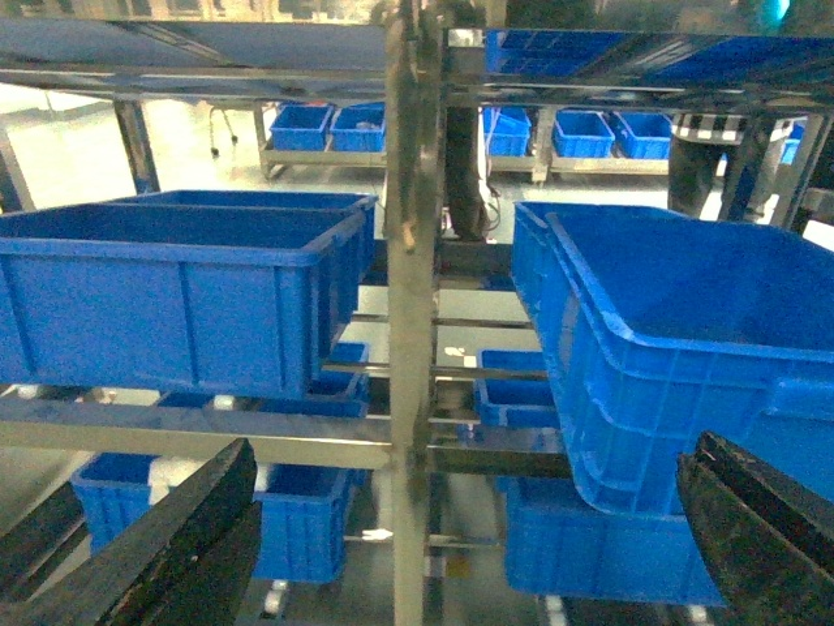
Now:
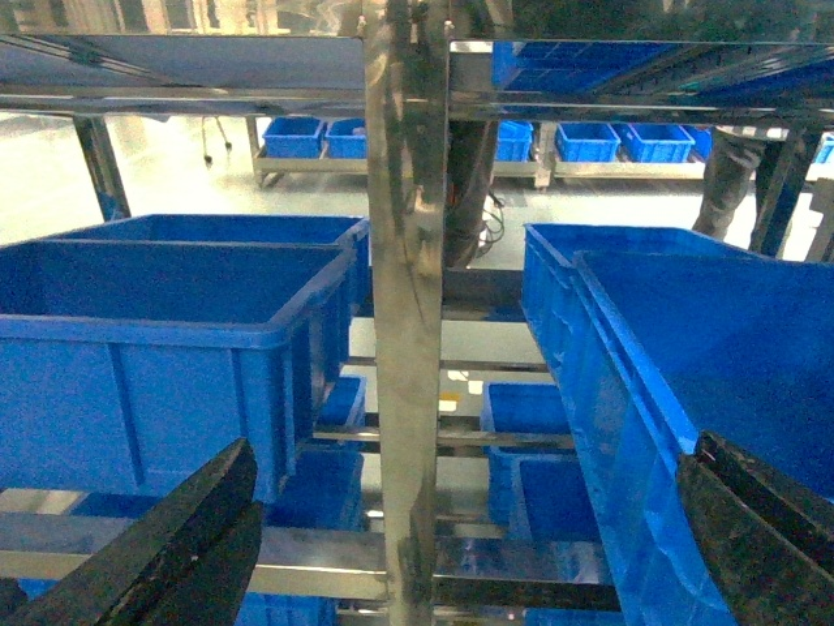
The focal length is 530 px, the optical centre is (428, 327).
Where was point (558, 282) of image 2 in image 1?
[538, 242]
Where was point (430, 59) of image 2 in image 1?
[429, 41]
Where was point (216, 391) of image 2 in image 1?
[260, 303]
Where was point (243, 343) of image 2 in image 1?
[283, 262]
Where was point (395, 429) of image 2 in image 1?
[401, 314]
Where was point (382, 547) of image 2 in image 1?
[388, 427]
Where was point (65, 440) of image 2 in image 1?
[138, 344]
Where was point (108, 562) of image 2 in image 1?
on the gripper
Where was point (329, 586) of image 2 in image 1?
[343, 455]
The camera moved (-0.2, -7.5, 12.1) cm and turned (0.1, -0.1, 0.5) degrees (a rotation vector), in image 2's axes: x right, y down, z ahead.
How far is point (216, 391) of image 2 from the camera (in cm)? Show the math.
Same point in image 1: (260, 303)
Lens distortion: small
With the camera's turn undone = (260, 303) rotated by (-0.1, 0.1, -0.5) degrees = (261, 305)
Shift in y = 305 − 391 = -86 px
Pixels from centre = 305 − 327 = -22 px
Depth = (focal length × move down − pixels from centre × move ahead) ÷ shift = (530 × (-7.5) − (-22) × 12.1) ÷ (-86) = (-3975 − (-266.2)) ÷ (-86) = -3708.8 ÷ (-86) = 43.1 cm
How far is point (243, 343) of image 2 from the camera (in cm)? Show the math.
Same point in image 1: (283, 262)
Lens distortion: small
With the camera's turn undone = (283, 262) rotated by (-0.1, 0.1, -0.5) degrees = (283, 264)
Shift in y = 264 − 343 = -79 px
Pixels from centre = 264 − 327 = -63 px
Depth = (focal length × move down − pixels from centre × move ahead) ÷ shift = (530 × (-7.5) − (-63) × 12.1) ÷ (-79) = (-3975 − (-762.3)) ÷ (-79) = -3212.7 ÷ (-79) = 40.7 cm
